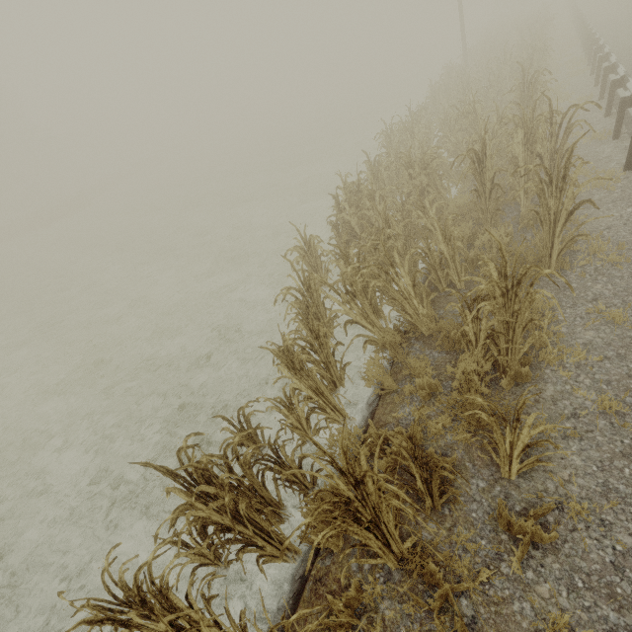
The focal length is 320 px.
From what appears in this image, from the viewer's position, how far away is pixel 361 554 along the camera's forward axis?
3.05m

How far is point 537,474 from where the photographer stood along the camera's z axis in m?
3.05

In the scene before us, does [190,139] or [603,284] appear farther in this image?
[190,139]

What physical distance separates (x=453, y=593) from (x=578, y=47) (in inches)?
1038

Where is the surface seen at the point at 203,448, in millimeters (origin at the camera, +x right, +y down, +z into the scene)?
(-1877, 2225, 5293)

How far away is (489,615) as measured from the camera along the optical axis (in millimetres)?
2451

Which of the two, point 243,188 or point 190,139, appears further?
point 190,139

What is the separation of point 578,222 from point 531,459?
507 cm

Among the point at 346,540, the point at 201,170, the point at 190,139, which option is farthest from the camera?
the point at 190,139

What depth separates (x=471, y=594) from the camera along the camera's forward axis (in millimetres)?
2502

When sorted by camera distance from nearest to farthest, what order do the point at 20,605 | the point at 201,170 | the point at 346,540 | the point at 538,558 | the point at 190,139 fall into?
the point at 538,558
the point at 346,540
the point at 20,605
the point at 201,170
the point at 190,139

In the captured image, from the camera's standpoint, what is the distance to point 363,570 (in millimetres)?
2941

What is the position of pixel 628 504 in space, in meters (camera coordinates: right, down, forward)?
(2.65, 1.60, 2.68)

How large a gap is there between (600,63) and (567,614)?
1609 centimetres

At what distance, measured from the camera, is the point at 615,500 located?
2.65 metres

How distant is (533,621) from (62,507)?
6731mm

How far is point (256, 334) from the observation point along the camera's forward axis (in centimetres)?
739

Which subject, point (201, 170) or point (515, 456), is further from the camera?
point (201, 170)

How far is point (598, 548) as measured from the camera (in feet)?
8.32

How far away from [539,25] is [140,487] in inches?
1100
